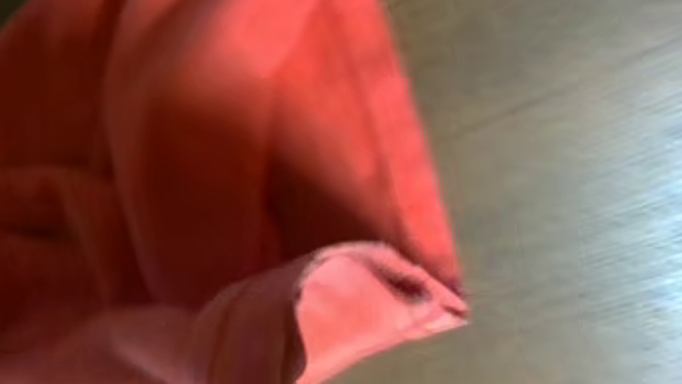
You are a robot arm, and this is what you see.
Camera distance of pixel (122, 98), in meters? approx. 0.199 m
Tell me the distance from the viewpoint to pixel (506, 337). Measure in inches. approx. 9.1 in
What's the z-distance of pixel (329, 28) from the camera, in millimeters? approx. 198 mm
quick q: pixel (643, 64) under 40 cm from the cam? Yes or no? yes
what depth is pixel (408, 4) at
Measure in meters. approx. 0.199 m
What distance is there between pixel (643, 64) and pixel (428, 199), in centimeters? approx. 7.3 cm
